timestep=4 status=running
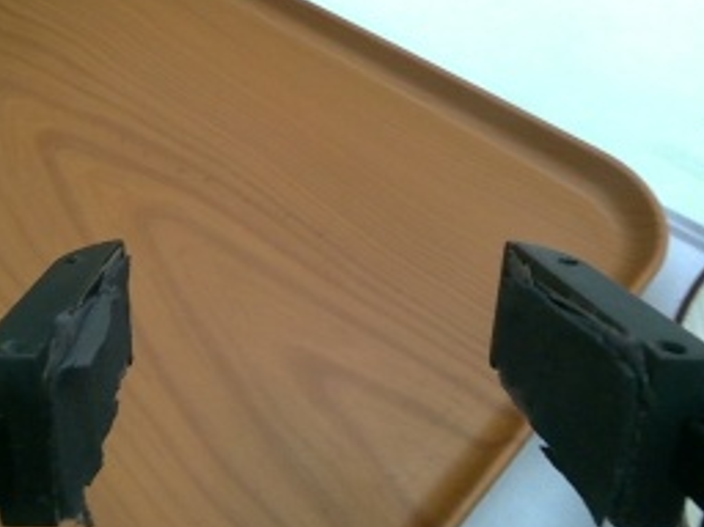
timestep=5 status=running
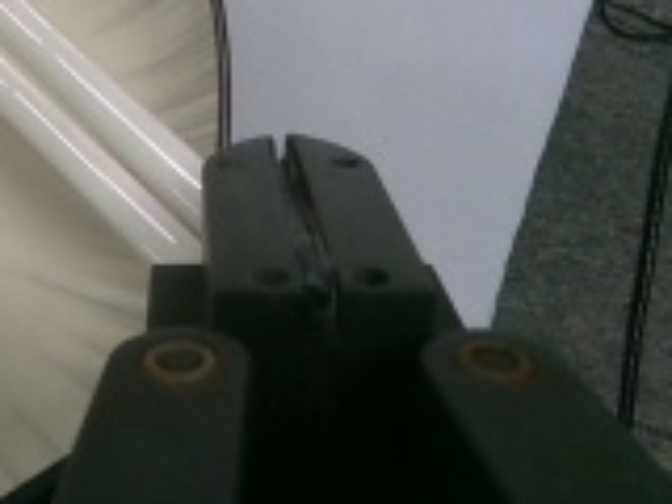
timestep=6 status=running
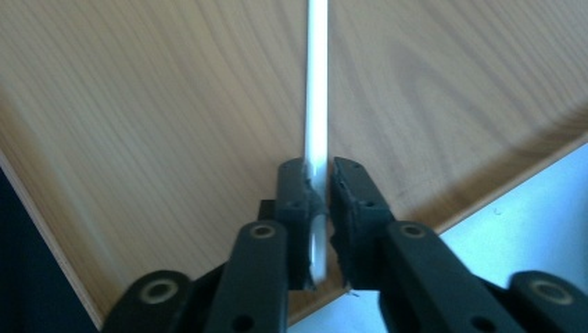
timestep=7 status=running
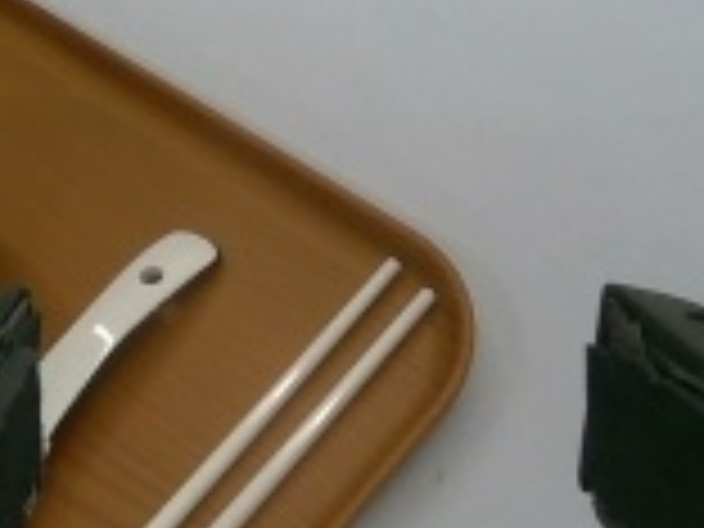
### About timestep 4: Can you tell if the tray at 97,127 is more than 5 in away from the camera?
Yes

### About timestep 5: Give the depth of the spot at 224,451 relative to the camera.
The depth is 2.5 in.

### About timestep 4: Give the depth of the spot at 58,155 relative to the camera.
That's 8.6 in.

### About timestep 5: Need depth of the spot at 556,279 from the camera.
Depth: 34.8 in.

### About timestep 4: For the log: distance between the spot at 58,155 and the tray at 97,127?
About 0.8 in, straight-line.

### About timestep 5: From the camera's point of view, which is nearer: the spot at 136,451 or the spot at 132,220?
The spot at 136,451, by the look of it.

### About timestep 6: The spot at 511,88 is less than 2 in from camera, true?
No

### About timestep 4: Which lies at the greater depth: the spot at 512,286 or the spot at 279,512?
The spot at 279,512 is the farther one.

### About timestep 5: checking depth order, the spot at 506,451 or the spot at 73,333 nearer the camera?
Looks like the spot at 506,451.

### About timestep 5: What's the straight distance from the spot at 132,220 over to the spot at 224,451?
I get 2.7 in.

